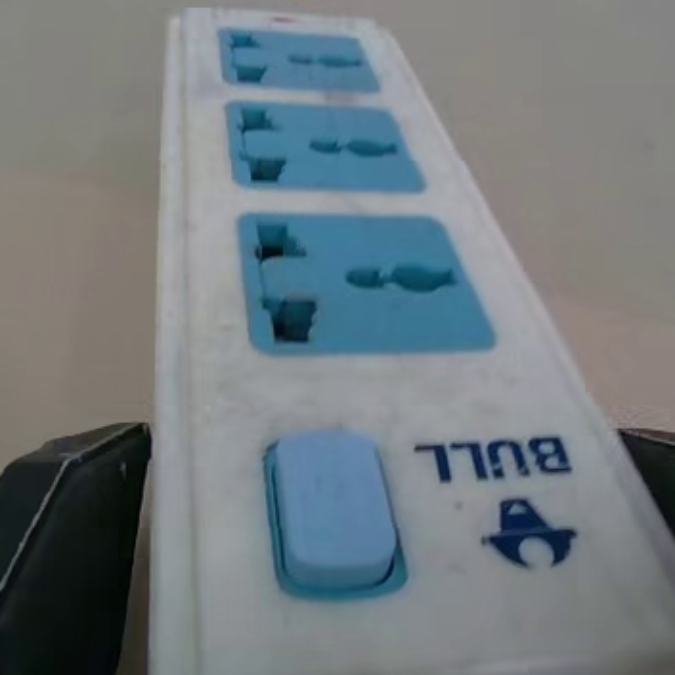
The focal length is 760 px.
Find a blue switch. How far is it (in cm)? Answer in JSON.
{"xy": [329, 509], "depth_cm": 7.5}
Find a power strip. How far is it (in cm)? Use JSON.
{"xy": [419, 566], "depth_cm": 7.4}
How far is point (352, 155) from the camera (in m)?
0.131
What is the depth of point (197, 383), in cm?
8.7
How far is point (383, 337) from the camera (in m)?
0.096
